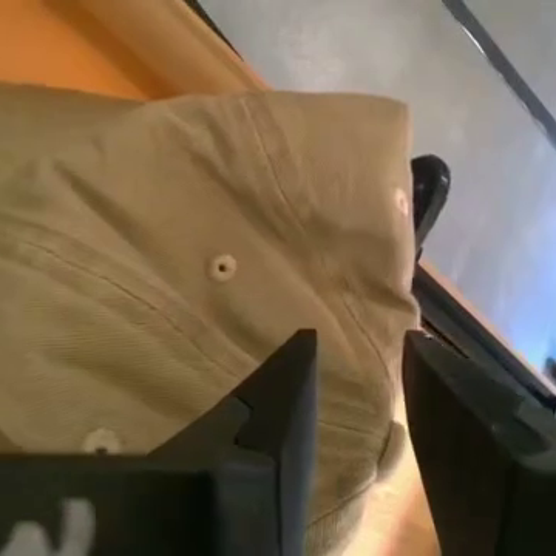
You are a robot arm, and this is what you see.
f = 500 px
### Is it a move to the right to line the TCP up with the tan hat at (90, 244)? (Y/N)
N.

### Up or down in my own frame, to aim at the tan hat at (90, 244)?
Per the wrist feed, pointing the jaws at the tan hat at (90, 244) needs a move up.

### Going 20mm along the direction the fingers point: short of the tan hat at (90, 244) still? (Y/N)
Y.

